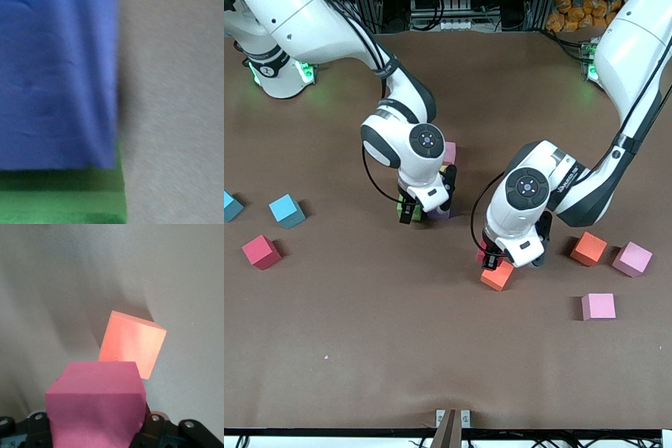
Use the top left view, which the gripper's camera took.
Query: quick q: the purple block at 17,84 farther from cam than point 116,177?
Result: no
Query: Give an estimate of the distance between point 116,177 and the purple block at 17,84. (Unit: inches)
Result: roughly 2.2 in
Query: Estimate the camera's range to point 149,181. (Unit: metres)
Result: Its depth is about 0.189 m.
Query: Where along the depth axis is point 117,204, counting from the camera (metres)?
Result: Somewhere near 0.122 m.
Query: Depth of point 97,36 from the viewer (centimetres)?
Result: 10.1 cm, roughly.
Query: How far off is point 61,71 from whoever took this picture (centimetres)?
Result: I'd estimate 10.4 cm.
